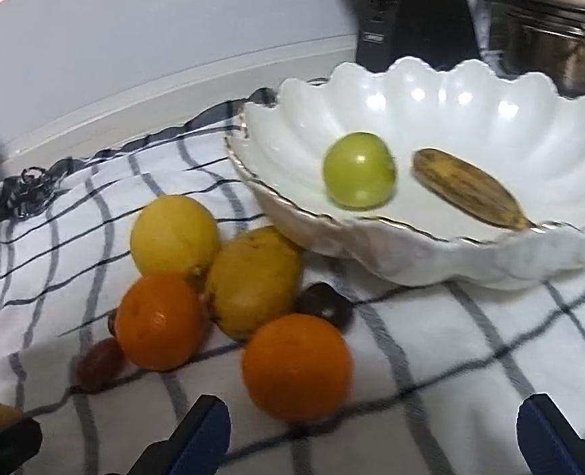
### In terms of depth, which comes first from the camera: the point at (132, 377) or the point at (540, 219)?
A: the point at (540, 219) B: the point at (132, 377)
B

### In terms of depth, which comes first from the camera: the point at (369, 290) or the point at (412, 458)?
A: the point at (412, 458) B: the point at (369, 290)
A

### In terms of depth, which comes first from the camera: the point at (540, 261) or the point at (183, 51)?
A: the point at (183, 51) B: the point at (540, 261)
B

